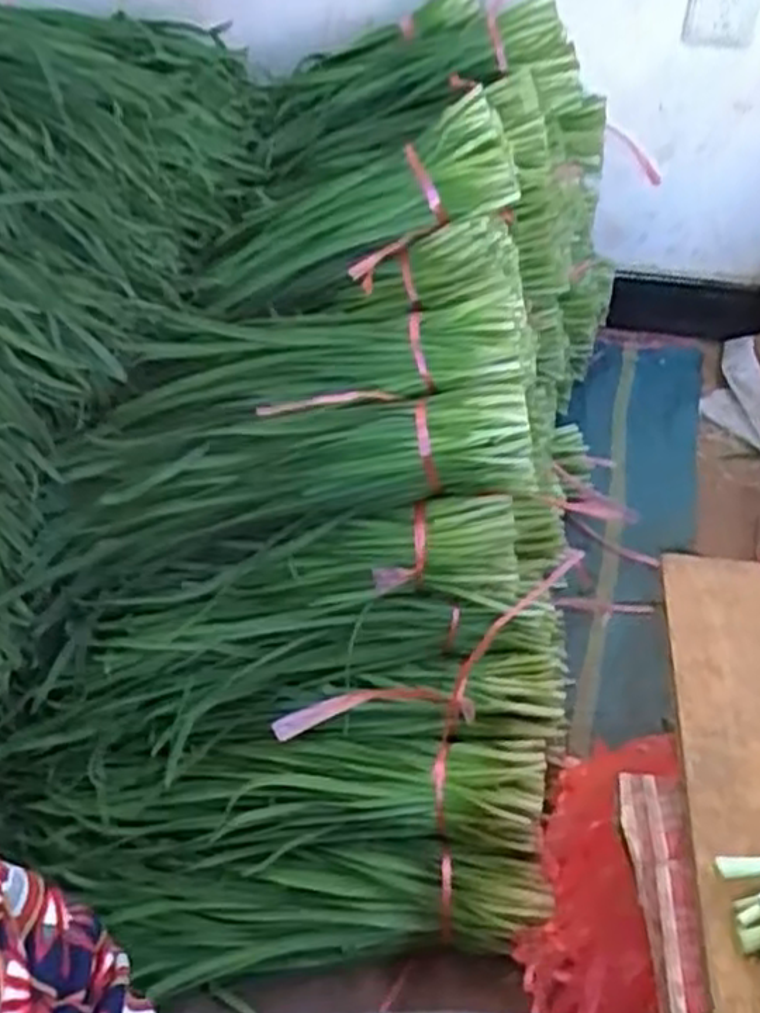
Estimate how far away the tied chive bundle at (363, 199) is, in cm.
98.0
